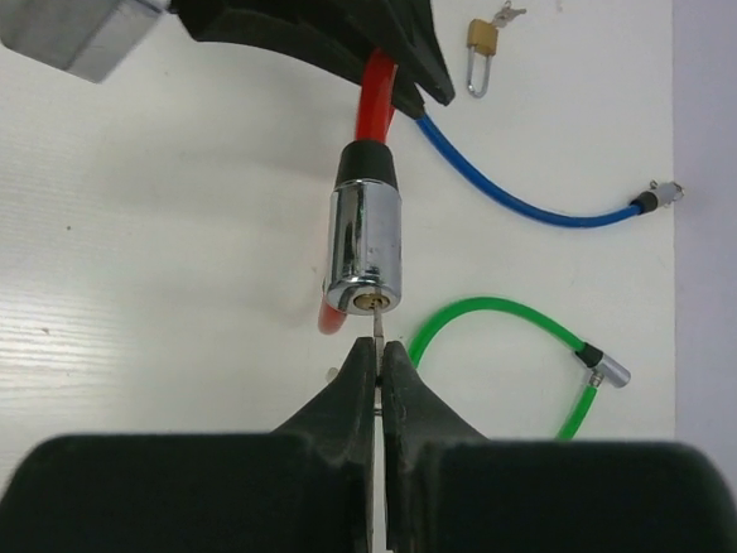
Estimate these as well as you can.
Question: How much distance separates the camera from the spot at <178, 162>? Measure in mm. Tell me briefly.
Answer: The spot at <178, 162> sits about 353 mm away.

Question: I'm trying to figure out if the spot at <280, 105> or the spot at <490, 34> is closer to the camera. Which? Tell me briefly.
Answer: the spot at <280, 105>

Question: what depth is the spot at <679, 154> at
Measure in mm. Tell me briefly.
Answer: It's about 605 mm away.

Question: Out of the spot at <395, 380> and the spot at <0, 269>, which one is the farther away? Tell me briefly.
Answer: I think the spot at <0, 269>.

